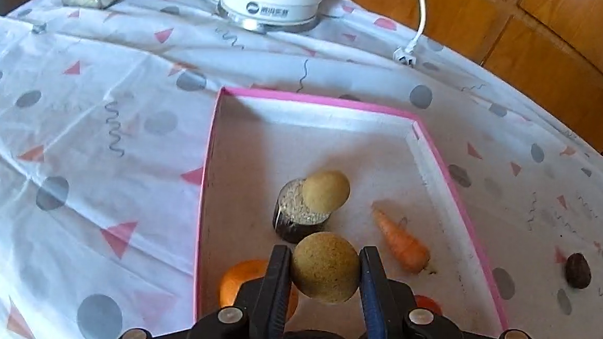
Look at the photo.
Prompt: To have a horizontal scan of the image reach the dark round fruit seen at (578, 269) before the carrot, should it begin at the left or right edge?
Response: right

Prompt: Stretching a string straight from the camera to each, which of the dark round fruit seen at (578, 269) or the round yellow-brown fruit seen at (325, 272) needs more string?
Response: the dark round fruit

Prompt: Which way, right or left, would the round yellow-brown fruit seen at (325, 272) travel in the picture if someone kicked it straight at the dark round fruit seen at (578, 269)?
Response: right

